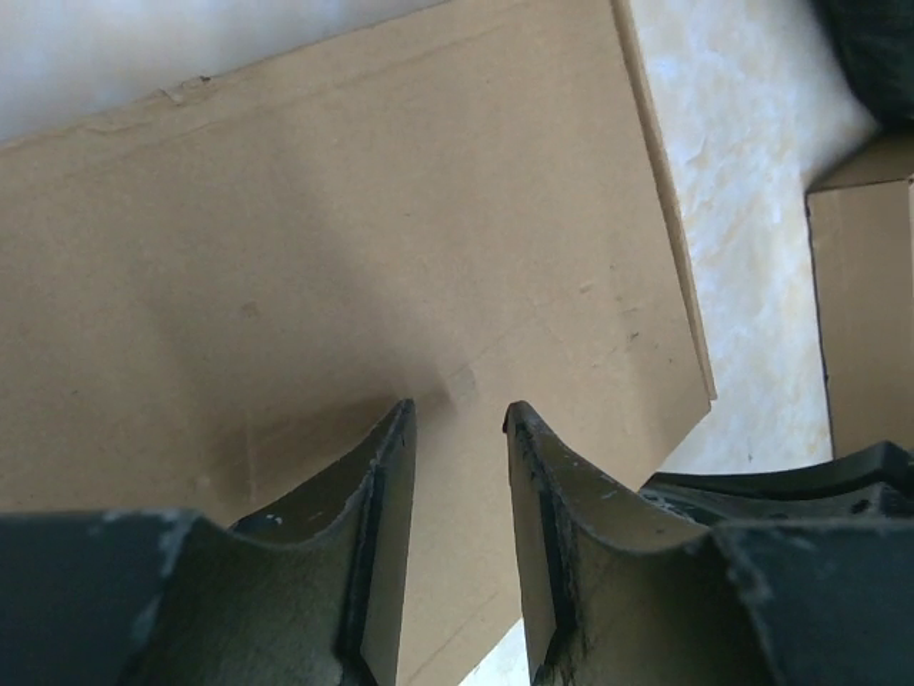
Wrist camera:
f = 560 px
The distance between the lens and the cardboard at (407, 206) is 0.15 m.
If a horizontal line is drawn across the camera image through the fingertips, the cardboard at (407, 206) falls above it.
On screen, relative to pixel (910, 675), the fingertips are higher.
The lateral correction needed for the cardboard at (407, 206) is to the left.
